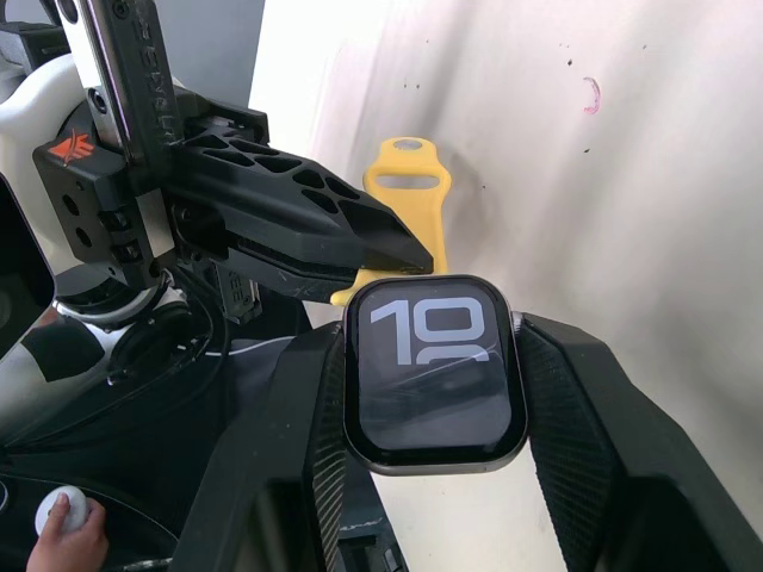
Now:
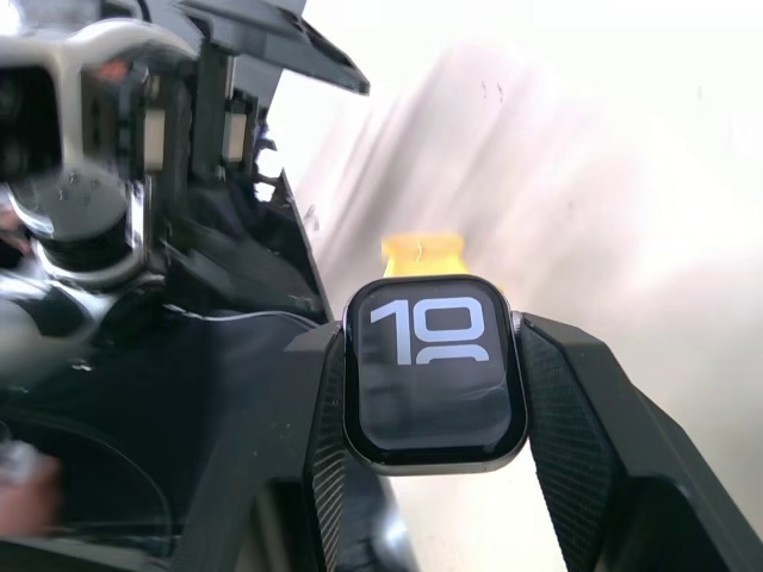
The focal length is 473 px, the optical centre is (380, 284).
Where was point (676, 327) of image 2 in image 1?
[615, 263]
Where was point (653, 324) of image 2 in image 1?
[595, 265]
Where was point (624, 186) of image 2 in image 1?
[550, 128]
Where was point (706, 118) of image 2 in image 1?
[614, 39]
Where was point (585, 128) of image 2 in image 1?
[510, 76]
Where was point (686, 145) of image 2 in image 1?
[599, 72]
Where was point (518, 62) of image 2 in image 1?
[445, 25]
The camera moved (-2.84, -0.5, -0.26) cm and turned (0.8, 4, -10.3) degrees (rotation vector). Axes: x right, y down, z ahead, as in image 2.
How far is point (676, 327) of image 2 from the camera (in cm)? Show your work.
Match in image 1: (615, 263)
Lens distortion: small
Corrected for the turn = (615, 263) rotated by (-0.8, -4, 10.3) degrees = (575, 308)
Disparity in x = 575 − 676 = -101 px
Pixels from centre = 575 − 380 = 195 px
Depth = (focal length × move right − pixels from centre × move ahead) / disparity = (473 × (-2.84) − 195 × (-0.26)) / (-101) = (-1343.32 − (-50.7)) / (-101) = -1292.62 / (-101) = 12.8 cm
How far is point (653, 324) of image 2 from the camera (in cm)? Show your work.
Match in image 1: (595, 265)
Lens distortion: small
Corrected for the turn = (595, 265) rotated by (-0.8, -4, 10.3) degrees = (556, 307)
Disparity in x = 556 − 653 = -97 px
Pixels from centre = 556 − 380 = 176 px
Depth = (focal length × move right − pixels from centre × move ahead) / disparity = (473 × (-2.84) − 176 × (-0.26)) / (-97) = (-1343.32 − (-45.76)) / (-97) = -1297.56 / (-97) = 13.4 cm
